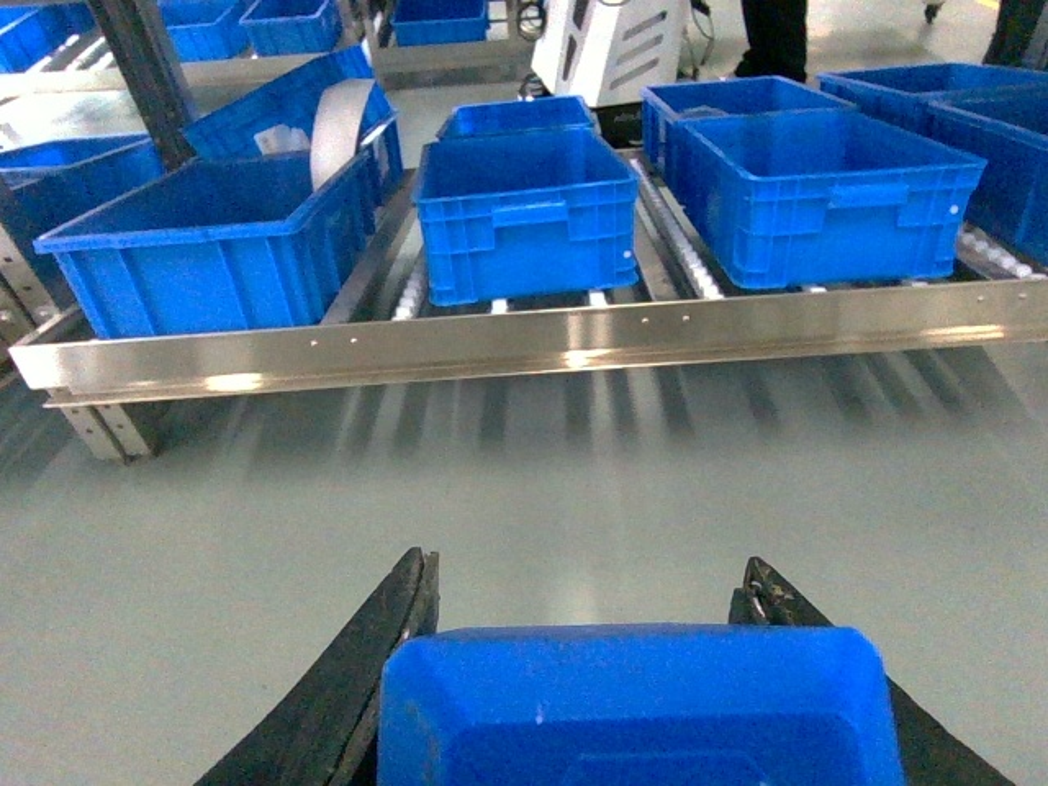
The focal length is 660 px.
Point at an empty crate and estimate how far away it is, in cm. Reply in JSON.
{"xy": [529, 218], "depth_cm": 93.0}
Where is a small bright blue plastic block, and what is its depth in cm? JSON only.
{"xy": [641, 706], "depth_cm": 5.9}
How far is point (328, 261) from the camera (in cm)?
101.9
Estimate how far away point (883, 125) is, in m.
1.125
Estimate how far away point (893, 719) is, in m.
0.063
